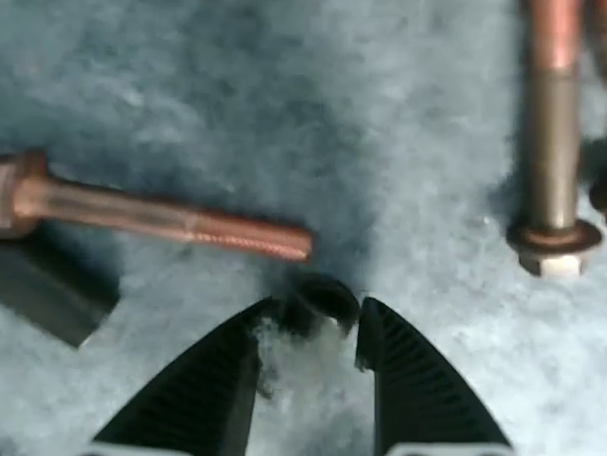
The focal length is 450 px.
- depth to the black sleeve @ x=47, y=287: 11 centimetres
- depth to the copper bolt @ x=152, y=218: 11 centimetres
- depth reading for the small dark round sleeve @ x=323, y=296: 12 centimetres
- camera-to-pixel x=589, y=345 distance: 13 centimetres
